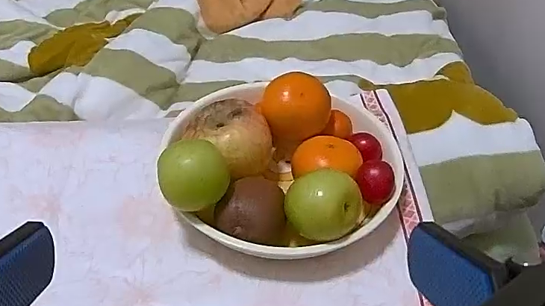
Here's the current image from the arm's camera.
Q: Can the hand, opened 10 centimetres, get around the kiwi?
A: Yes
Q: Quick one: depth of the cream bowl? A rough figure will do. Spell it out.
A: Forty-one centimetres
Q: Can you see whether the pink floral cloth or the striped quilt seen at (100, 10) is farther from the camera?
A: The striped quilt
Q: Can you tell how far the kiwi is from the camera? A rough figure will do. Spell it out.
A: Thirty-nine centimetres
